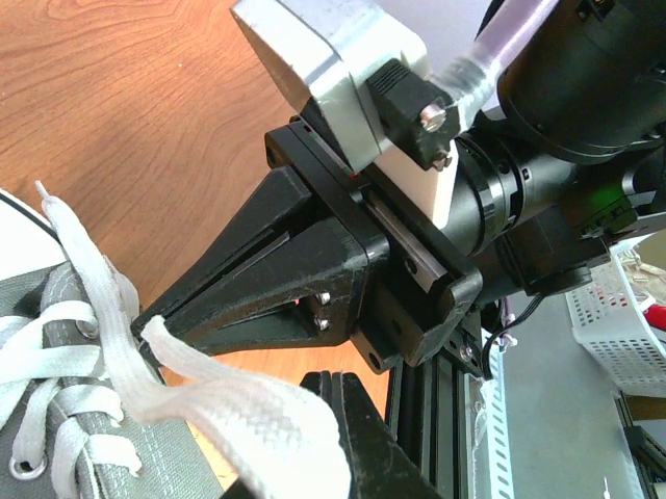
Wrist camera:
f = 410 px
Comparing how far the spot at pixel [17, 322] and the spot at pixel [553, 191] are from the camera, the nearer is the spot at pixel [17, 322].
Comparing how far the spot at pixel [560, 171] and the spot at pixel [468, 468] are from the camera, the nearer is the spot at pixel [560, 171].
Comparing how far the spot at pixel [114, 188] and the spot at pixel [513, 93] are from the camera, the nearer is the spot at pixel [513, 93].
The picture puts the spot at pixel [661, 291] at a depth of 757 mm.
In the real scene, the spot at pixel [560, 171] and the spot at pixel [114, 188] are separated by 222 mm, point to point.
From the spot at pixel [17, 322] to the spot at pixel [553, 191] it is 212 mm.
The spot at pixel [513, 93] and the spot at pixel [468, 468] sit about 294 mm from each other.
